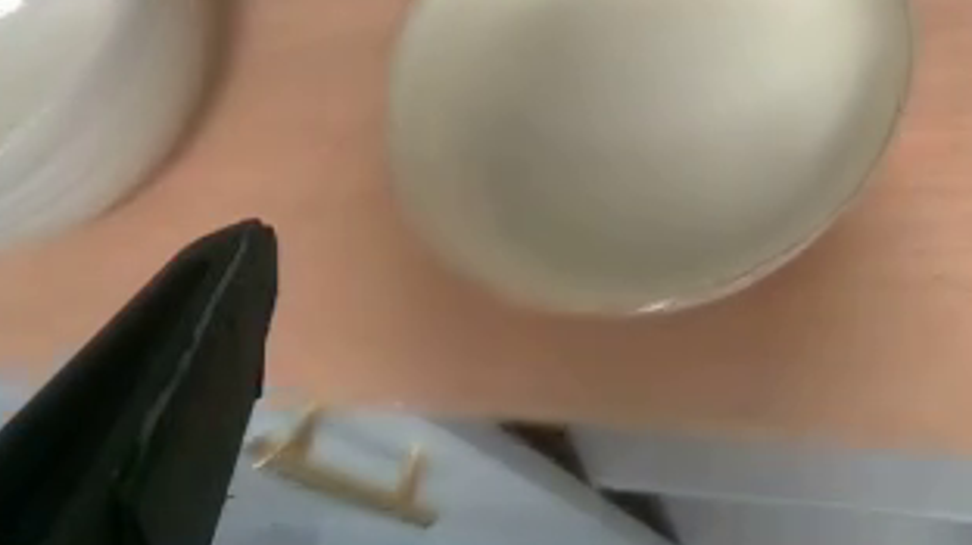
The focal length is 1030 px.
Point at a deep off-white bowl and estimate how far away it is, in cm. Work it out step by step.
Position in the image: (652, 54)
Edges: (394, 79), (908, 79)
Apparent size = 908 - 394 = 514 px
True size ≈ 14.1 cm
Depth = focal length * true size / apparent size = 1030 * 14.1 / 514 = 28.3 cm
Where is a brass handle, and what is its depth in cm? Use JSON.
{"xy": [278, 456], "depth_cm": 38.8}
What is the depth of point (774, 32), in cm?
28.0
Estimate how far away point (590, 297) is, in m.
0.252
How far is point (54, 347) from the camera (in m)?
0.298
